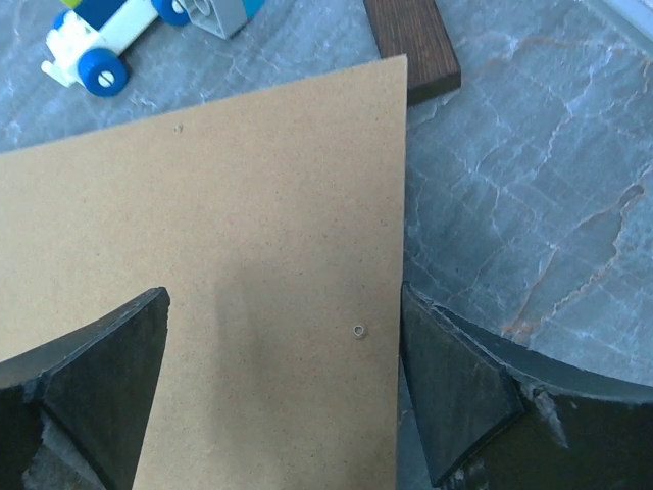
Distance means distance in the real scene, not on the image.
The distance of the spot at pixel x=271, y=259 from the spot at pixel x=548, y=205 is about 112 mm.
Of the spot at pixel x=356, y=461 and the spot at pixel x=271, y=259, the lower depth value goes to the spot at pixel x=356, y=461.
The spot at pixel x=478, y=222 lies at roughly 189 mm from the camera.
Taking depth into account, the spot at pixel x=478, y=222 and the spot at pixel x=622, y=285 are 54 mm apart.
Looking through the camera, the spot at pixel x=622, y=285 is about 169 mm away.
The depth of the spot at pixel x=601, y=328 is 168 mm.
The spot at pixel x=548, y=205 sits 183 mm from the camera.
